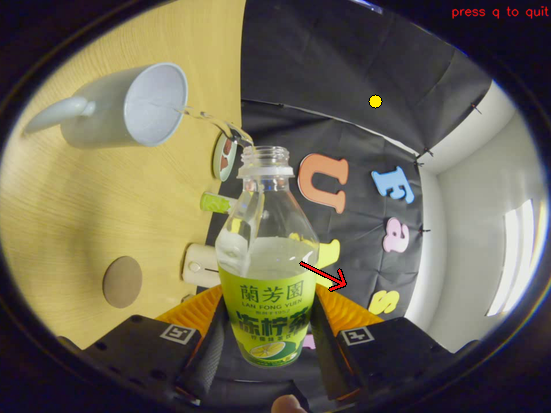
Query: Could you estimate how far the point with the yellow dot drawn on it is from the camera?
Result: About 29.1 inches.
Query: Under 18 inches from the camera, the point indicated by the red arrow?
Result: No
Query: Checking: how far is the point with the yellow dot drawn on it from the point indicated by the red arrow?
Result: Roughly 43.9 inches in a straight line.
